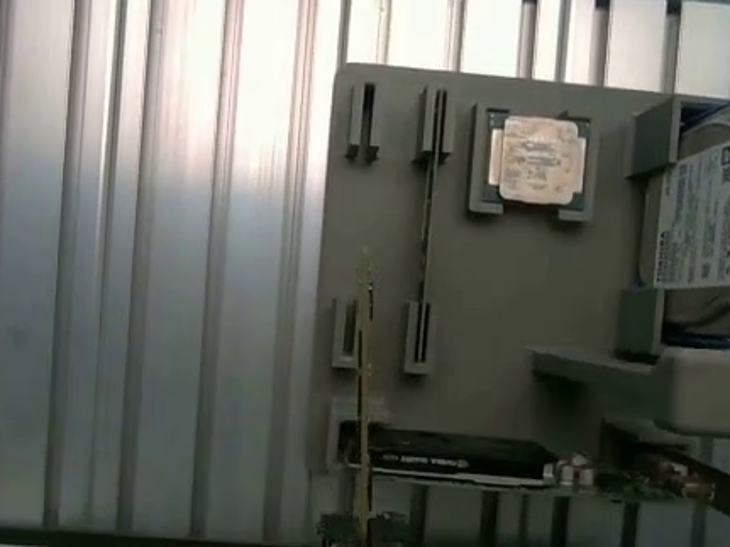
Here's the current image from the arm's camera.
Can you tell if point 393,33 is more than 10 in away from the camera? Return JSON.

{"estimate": true}

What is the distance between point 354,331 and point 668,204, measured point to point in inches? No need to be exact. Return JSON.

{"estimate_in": 6}

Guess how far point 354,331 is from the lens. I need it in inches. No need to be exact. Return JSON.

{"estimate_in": 13}

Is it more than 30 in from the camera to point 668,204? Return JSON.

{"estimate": false}

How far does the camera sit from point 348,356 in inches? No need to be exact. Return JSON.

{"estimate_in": 13}

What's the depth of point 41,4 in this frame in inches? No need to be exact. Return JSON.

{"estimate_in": 14}

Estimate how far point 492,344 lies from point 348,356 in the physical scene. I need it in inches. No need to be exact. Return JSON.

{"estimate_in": 3}

